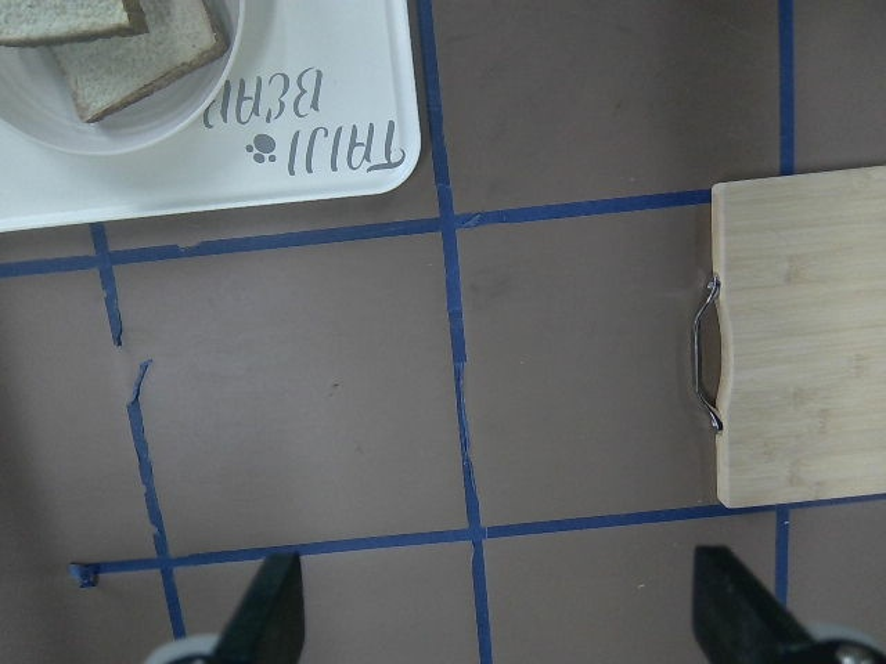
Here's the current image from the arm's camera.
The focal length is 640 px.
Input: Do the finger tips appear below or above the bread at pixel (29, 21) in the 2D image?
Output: In the 2D image, the finger tips are below the bread at pixel (29, 21).
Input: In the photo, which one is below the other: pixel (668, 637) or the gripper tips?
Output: In the photo, pixel (668, 637) is below the gripper tips.
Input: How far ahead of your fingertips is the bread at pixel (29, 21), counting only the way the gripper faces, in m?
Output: About 0.252 metres, forward only.
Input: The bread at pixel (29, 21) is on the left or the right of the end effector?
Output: Looks like left.
